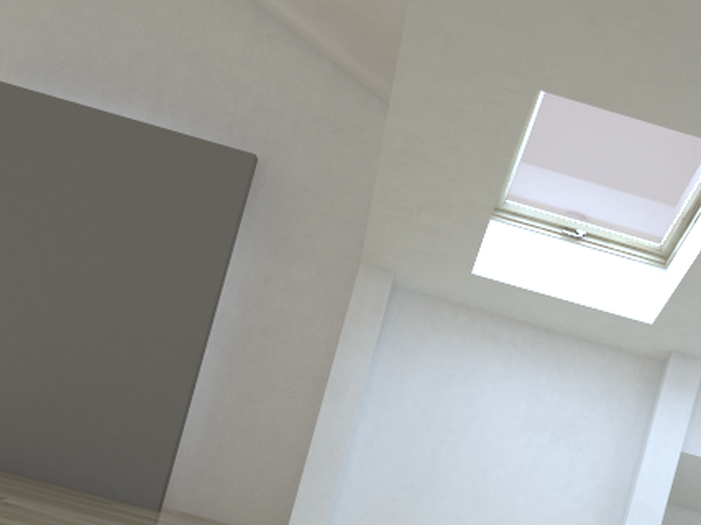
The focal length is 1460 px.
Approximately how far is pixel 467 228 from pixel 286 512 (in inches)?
100

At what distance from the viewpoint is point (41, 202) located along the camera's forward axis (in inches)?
358

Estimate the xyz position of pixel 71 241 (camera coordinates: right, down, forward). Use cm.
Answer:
(-165, -11, 908)

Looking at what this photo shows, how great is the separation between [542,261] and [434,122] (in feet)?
4.97

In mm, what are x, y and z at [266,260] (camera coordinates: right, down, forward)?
(-515, -6, 9353)

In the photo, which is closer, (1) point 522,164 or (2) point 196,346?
(1) point 522,164

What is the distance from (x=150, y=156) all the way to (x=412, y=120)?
266cm

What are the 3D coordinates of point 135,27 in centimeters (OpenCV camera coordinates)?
(-131, -144, 951)

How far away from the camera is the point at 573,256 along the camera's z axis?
8.07 m

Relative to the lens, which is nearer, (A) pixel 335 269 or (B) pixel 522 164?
(B) pixel 522 164

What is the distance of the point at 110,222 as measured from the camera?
29.8ft

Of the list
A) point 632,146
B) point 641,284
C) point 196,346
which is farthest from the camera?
point 196,346

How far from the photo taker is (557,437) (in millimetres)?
8370

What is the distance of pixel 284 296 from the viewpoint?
9.33m

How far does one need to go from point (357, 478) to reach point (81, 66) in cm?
316

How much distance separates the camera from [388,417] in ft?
27.6

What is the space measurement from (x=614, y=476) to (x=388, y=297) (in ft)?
5.51

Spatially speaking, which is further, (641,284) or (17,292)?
(17,292)

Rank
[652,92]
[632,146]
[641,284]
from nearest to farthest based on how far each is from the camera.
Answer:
[652,92], [632,146], [641,284]

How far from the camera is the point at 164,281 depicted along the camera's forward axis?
9041 mm

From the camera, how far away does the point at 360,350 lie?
827cm

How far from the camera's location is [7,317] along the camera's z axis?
9042mm

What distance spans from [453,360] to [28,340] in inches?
101
